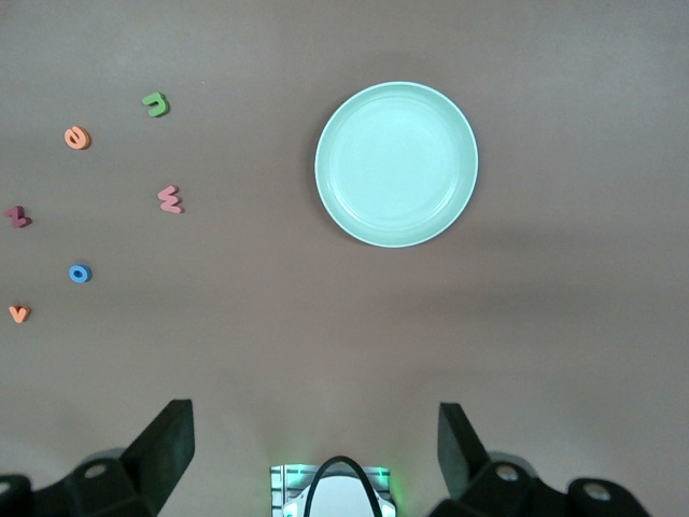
**Question:** Work out how far point (411, 319) is from the camera's viewpoint. Report lengths in meters. Return JSON.
**Answer:** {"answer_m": 0.596}

**Question:** Checking: how far is point (658, 119) from my camera right now (meters)? Return JSON.
**Answer:** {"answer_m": 0.514}

**Question:** Of point (489, 434) and point (627, 83), which lies nearer to the camera? Return JSON.
**Answer:** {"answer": "point (627, 83)"}

**Question:** Find the depth of point (103, 297). Report lengths in meters. Return JSON.
**Answer:** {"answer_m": 0.586}

**Question:** In this picture, how far from the camera is point (240, 352) (meters)? Return JSON.
**Answer:** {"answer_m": 0.613}

